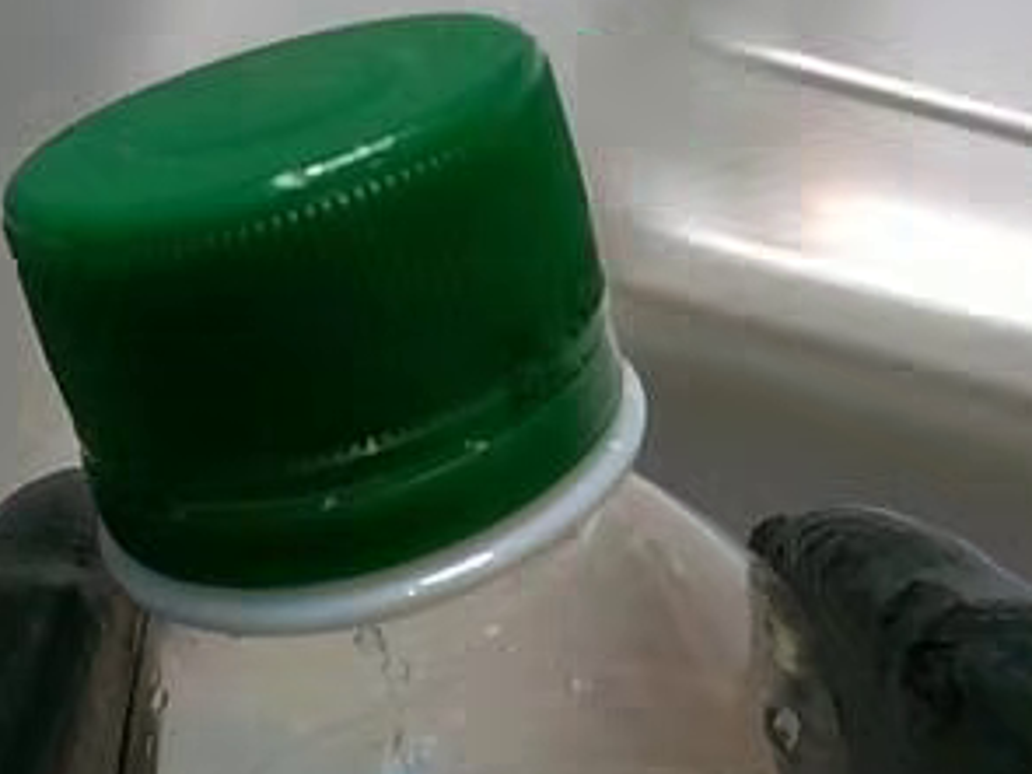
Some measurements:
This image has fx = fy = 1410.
Query: How wide is the green cap at (309, 267) where the fingers would close on it in meters? Number only.
Result: 0.029
